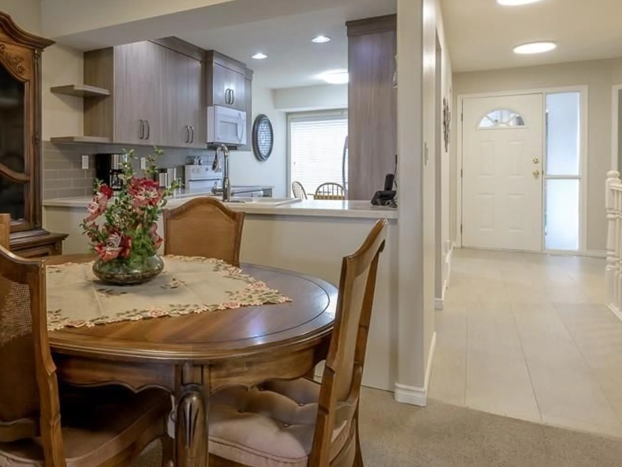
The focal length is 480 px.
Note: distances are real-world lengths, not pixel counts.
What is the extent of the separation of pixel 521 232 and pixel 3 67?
6.47m

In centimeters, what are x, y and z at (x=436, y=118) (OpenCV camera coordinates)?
(81, -80, 345)

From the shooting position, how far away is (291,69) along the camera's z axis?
6.26m

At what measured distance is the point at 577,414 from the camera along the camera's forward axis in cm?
271

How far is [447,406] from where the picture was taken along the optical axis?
267 cm

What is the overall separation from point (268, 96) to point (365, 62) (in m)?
3.47

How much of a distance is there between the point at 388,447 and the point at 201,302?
113 centimetres

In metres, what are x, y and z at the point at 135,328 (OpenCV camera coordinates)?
(-0.49, 0.26, 1.30)

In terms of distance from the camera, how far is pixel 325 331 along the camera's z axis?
4.64ft

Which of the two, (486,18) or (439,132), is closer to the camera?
(439,132)

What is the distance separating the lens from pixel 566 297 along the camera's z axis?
16.0 ft

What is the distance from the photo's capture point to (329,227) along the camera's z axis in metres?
2.80

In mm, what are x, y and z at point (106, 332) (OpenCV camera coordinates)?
(-549, 265, 1249)

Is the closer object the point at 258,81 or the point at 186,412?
the point at 186,412

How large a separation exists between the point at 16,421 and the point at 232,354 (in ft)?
1.87

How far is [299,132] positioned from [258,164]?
111 centimetres

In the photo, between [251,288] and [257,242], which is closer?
[251,288]

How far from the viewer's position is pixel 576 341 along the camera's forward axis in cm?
375

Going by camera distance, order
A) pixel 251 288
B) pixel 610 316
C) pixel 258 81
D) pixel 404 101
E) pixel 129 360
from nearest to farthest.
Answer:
pixel 129 360 → pixel 251 288 → pixel 404 101 → pixel 610 316 → pixel 258 81

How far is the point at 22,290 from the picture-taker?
1028 millimetres

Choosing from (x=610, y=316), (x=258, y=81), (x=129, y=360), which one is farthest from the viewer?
(x=258, y=81)

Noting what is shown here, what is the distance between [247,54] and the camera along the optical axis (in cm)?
529

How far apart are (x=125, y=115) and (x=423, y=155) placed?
2.41 metres
